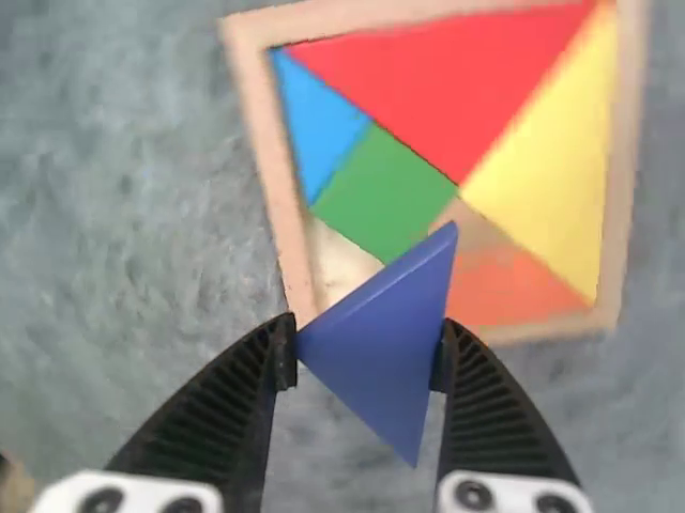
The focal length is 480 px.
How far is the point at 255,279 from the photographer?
0.181 m

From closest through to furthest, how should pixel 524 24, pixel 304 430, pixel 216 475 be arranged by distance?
pixel 216 475 → pixel 524 24 → pixel 304 430

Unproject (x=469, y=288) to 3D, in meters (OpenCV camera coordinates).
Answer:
(0.049, 0.014, 0.181)

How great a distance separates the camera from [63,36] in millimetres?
146

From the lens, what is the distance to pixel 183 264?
0.177m

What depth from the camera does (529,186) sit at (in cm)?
16.7

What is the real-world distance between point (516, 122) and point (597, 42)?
3.3 centimetres

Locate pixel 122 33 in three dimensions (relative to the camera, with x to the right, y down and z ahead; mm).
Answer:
(-65, -66, 148)

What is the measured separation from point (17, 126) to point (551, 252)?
18.6 cm

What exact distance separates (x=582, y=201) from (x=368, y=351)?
10.2cm

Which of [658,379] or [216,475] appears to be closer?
[216,475]

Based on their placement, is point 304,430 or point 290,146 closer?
point 290,146

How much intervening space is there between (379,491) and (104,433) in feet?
0.409

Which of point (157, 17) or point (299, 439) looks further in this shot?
point (299, 439)

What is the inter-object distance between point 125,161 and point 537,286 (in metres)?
0.153

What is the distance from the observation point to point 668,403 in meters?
0.227

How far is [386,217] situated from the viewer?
0.165 metres

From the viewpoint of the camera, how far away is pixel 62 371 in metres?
0.189

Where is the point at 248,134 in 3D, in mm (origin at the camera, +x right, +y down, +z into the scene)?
(-29, -39, 161)

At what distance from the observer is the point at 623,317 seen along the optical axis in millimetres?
206

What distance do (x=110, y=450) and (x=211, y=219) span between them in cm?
11.2

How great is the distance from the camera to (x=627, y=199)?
0.569ft

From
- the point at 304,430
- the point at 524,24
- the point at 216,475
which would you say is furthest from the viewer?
the point at 304,430
